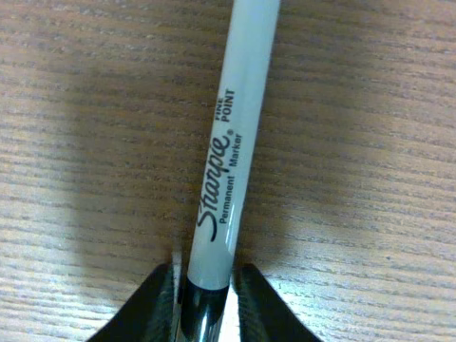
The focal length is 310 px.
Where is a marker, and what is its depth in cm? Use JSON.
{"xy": [236, 114], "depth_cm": 7.4}
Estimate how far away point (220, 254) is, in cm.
8.2
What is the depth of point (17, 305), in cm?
10.1
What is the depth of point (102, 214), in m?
0.094
